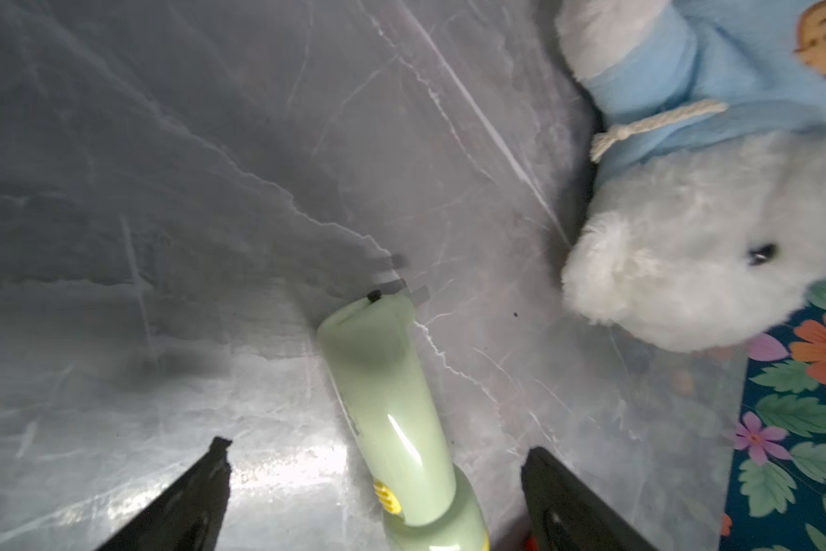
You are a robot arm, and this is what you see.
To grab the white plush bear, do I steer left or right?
right
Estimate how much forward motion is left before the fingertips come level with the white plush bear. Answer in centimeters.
7.7
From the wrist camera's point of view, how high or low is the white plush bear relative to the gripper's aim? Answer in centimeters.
up: 4.5
